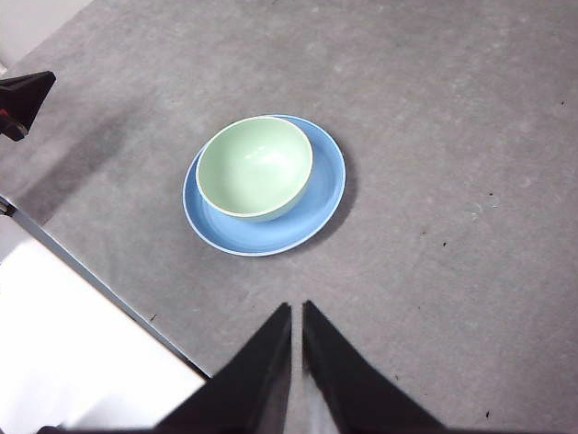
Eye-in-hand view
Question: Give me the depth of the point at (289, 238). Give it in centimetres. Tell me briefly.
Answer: From the viewpoint of this photo, the point at (289, 238) is 47.3 cm away.

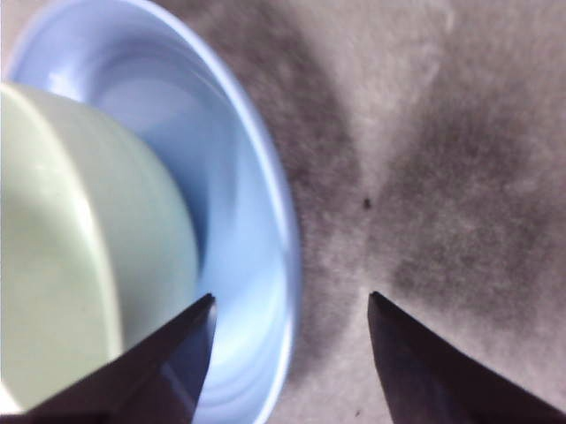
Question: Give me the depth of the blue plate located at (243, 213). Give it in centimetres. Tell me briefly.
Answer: From the viewpoint of this photo, the blue plate located at (243, 213) is 15.9 cm away.

